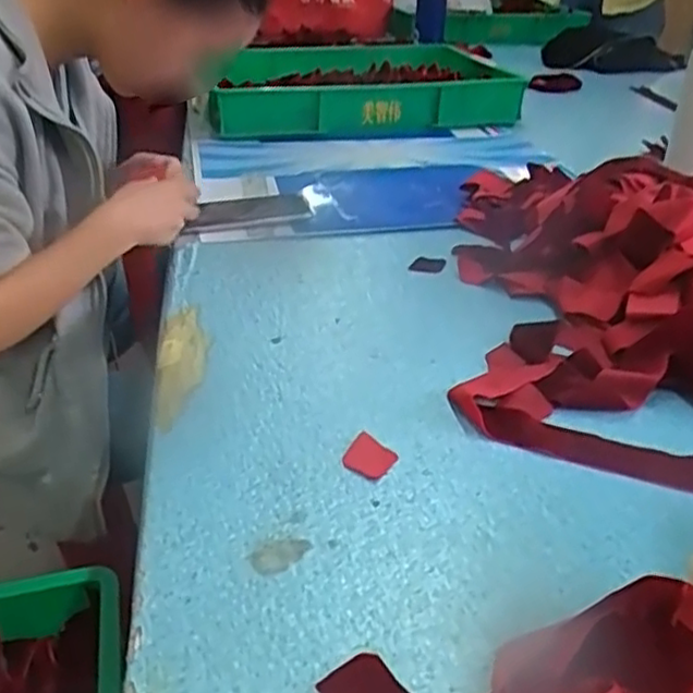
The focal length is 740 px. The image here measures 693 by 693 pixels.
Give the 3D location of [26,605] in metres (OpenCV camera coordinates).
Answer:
(-0.267, 0.216, 0.617)

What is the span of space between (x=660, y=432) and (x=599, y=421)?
44mm

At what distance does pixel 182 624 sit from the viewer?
39.0 centimetres

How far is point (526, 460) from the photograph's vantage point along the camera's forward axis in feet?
1.70

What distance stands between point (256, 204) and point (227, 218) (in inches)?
2.21

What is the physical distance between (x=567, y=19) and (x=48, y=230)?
5.698 ft

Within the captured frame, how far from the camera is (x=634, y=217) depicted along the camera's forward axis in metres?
0.68

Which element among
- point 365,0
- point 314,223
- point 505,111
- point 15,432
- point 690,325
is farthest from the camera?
point 365,0

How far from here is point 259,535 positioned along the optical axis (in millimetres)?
447

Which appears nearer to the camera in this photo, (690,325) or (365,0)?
(690,325)

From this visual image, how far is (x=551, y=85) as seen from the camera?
1509 mm

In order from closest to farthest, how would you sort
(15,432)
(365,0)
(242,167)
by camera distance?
1. (15,432)
2. (242,167)
3. (365,0)

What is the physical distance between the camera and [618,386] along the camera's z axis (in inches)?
22.79

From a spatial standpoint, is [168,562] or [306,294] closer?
[168,562]

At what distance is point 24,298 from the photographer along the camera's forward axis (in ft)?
2.13

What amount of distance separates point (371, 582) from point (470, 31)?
1.79 m

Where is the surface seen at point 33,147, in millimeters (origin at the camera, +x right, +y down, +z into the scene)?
(-281, -179, 664)

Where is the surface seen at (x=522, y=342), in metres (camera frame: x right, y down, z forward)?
(0.156, -0.003, 0.653)

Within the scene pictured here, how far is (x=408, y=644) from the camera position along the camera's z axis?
1.254ft

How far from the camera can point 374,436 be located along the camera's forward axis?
0.53 meters

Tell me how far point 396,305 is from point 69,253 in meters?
0.31

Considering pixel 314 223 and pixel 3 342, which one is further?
pixel 314 223

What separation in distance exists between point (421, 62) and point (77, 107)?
0.72 meters
